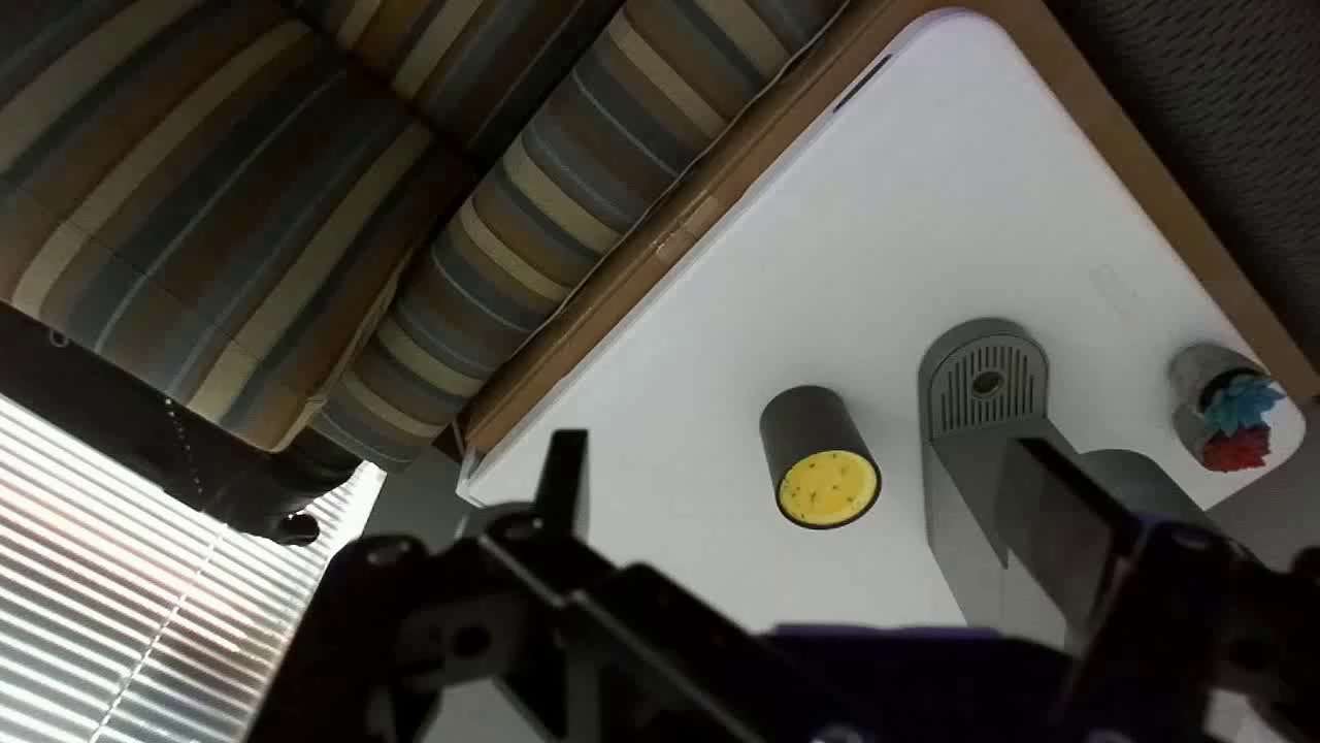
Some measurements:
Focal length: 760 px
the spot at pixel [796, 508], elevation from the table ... 99 millimeters.
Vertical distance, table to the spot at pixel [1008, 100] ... 0 millimeters.
